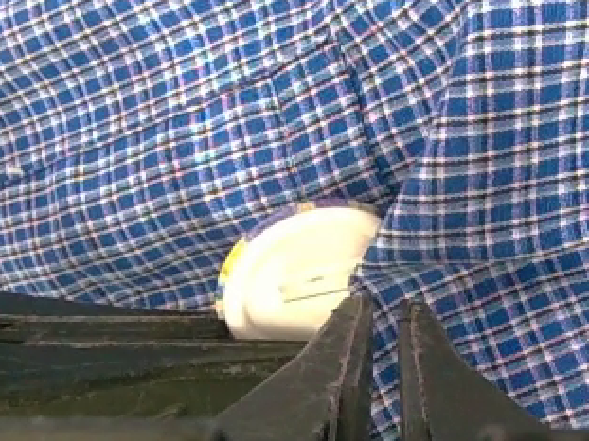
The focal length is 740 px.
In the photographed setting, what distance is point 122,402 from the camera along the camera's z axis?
0.449ft

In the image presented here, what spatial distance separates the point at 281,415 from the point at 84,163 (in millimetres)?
120

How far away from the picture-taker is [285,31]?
0.539 feet

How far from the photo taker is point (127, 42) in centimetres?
18.1

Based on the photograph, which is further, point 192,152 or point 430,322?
point 192,152

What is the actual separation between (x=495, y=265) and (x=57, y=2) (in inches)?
4.76

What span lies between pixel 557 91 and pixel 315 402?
7.6cm

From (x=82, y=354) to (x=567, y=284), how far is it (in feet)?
0.303

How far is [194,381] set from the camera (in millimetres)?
145

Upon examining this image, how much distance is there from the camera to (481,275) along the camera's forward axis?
0.479ft

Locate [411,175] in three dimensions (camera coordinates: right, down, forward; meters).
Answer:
(0.023, -0.009, 0.144)

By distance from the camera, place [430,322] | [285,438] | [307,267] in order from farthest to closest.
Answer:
1. [307,267]
2. [430,322]
3. [285,438]

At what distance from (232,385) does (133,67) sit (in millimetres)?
81

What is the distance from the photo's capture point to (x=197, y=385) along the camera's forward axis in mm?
145

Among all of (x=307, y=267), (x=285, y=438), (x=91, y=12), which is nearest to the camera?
(x=285, y=438)

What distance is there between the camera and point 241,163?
171 mm

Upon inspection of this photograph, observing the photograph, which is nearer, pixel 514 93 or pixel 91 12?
pixel 514 93

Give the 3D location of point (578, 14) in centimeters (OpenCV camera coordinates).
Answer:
(5.2, -3.8, 13.0)

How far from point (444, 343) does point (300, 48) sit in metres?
0.077

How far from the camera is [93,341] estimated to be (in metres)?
0.142

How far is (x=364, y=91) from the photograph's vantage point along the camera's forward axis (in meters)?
0.157

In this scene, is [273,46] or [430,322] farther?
[273,46]

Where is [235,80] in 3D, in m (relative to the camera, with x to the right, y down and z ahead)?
(-0.013, -0.031, 0.170)
